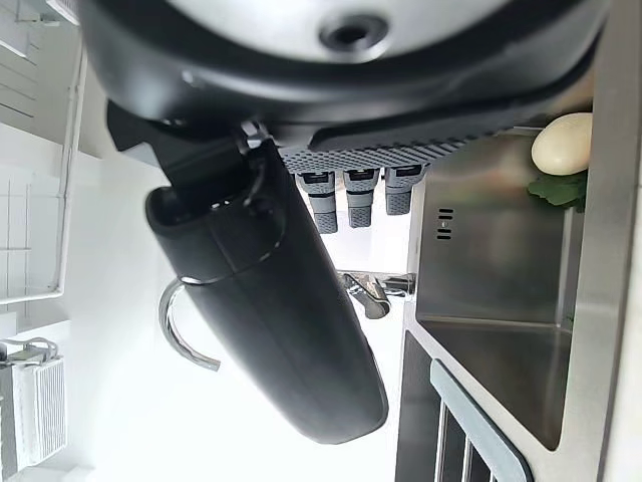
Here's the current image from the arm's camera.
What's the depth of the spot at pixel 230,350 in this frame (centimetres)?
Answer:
7.5 cm
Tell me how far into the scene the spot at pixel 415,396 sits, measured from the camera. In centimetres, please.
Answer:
47.8 cm
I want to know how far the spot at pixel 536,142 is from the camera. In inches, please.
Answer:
15.5 in
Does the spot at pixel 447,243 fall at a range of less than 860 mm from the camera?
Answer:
yep
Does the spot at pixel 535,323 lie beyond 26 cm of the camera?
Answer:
yep
